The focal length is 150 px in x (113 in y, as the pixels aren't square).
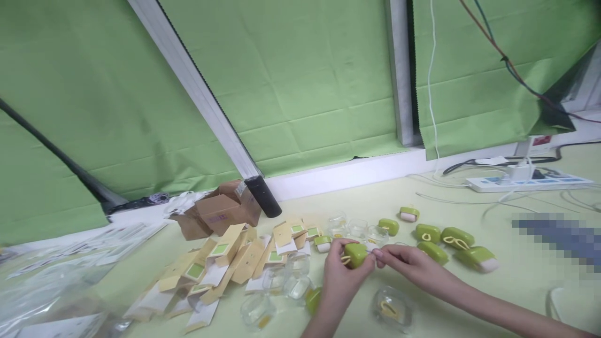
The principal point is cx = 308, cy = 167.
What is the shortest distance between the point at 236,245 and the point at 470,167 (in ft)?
3.103

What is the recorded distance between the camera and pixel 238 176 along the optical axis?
2.690 feet

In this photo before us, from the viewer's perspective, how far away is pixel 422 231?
1.140 ft

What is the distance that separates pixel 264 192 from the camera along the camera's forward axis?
54.7cm

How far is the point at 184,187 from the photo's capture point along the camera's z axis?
0.795 m

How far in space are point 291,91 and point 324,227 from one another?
65.3 centimetres

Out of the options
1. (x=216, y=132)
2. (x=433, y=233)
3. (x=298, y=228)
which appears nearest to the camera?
(x=433, y=233)

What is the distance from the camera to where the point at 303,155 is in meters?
0.715

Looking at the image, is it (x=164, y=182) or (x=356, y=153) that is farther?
(x=164, y=182)

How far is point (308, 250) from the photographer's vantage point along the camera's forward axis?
402 millimetres

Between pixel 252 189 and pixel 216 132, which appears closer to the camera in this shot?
pixel 252 189

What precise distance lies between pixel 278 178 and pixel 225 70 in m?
0.581

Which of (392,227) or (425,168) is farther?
(425,168)

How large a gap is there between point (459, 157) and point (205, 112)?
1080 millimetres

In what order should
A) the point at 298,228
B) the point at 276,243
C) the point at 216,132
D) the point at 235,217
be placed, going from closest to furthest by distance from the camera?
the point at 276,243, the point at 298,228, the point at 235,217, the point at 216,132

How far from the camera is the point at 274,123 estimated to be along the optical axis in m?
0.633

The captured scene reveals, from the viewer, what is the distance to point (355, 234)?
0.409 metres

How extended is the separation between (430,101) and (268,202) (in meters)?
0.774

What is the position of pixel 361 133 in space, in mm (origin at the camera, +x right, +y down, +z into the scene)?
(235, -201, 667)

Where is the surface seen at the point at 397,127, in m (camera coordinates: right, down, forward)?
(0.398, -0.237, 0.676)

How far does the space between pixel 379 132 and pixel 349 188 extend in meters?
0.362

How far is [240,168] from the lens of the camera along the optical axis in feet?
2.316

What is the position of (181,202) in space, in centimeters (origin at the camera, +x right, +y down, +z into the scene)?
(-50.8, 18.7, 60.1)
